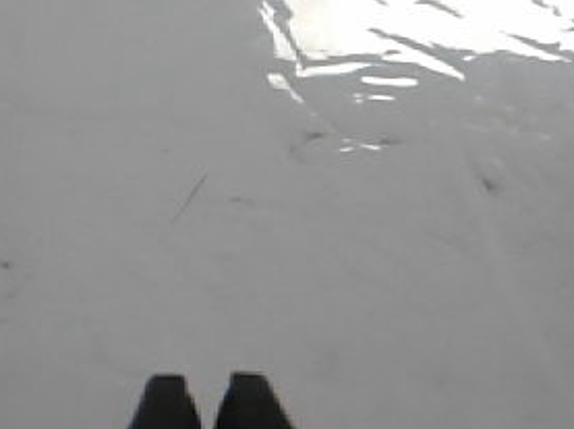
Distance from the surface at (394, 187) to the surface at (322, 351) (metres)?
Somewhere around 0.051 metres.
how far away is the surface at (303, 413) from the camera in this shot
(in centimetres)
It's 27.4 centimetres away.
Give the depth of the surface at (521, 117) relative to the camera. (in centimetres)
Close to 30.1 centimetres.
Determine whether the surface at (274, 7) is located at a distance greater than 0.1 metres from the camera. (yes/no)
yes
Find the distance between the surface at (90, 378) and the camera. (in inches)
The surface at (90, 378) sits about 10.7 inches away.
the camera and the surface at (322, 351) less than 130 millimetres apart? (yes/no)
no
